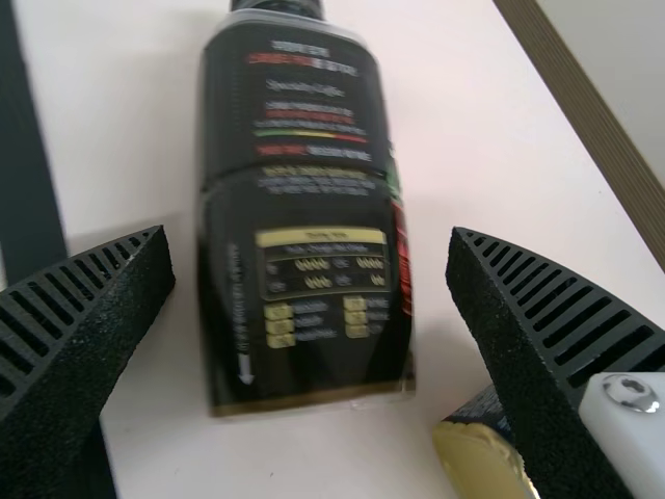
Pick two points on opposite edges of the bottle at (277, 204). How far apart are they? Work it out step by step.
True size ≈ 5.7 cm
Endpoints: (200, 210), (401, 196)
Size in pixels = sqrt((401 - 200)^2 + (210 - 196)^2) = 201 px
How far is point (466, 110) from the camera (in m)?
0.24
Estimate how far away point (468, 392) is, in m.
0.18
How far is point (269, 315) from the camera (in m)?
0.10
